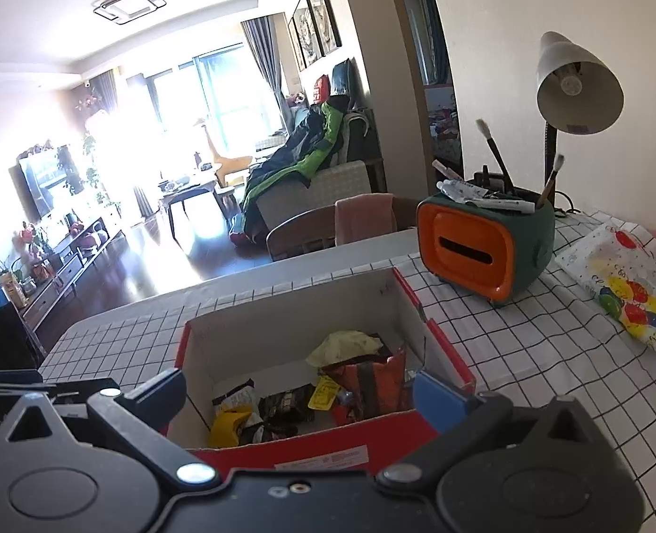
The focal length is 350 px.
Input: Checking: how far is the surface at x=149, y=220 from my camera right now? Report lengths in m.
Output: 4.22 m
Input: Please tell me the depth of the surface at x=197, y=83 as seen from the camera. Report lengths in m.
Output: 4.02 m
Input: Tell me how far into the scene the surface at x=281, y=4 sits, measured from the camera. Report lengths in m.
Output: 3.31 m
Input: From where this photo was taken, how far away is the surface at x=142, y=367? Report lengths in m.
Output: 0.50 m
Input: distance from camera to the surface at x=112, y=164? Report lengths in m.
Output: 3.78 m
